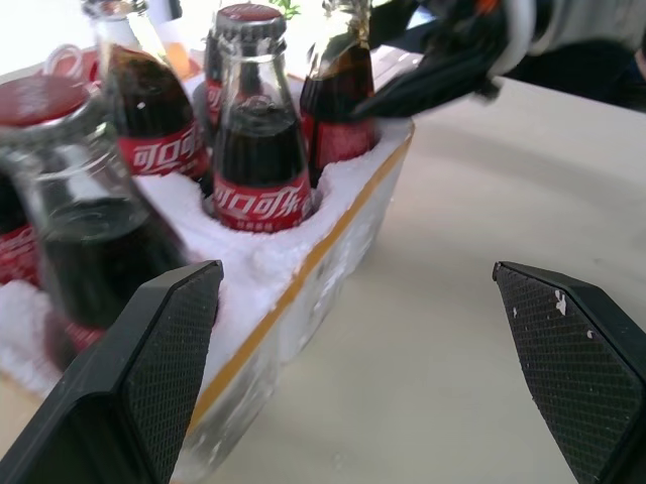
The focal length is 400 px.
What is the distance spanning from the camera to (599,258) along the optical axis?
1.094ft

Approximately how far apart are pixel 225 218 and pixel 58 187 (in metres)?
0.093

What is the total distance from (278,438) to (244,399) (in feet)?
0.156

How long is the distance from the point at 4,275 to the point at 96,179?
3.73 inches

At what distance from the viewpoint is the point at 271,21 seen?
15.3 centimetres

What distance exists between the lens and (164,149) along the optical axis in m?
0.216

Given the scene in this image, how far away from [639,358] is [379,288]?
0.776 feet

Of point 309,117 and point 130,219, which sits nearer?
point 130,219

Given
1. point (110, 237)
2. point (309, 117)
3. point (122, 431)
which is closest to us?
point (122, 431)

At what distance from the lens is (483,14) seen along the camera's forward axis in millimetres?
203

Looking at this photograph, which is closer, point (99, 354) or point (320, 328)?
point (99, 354)

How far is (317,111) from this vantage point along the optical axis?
235 millimetres

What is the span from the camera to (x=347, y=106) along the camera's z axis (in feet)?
0.756

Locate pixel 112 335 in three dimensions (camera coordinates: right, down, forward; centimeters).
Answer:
(-3.4, 1.5, 6.5)

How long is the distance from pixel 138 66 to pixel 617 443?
0.230 meters

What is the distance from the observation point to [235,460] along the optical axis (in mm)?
210

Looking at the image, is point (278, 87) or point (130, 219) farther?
point (278, 87)

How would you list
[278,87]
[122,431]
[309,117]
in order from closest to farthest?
1. [122,431]
2. [278,87]
3. [309,117]

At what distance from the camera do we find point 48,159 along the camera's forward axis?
103 millimetres

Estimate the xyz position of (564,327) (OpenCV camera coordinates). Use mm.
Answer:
(46, 16, 75)

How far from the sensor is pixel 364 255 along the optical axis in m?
0.318

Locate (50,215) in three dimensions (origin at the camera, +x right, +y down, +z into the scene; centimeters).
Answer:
(-7.8, -0.8, 11.3)

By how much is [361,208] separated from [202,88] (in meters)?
0.140
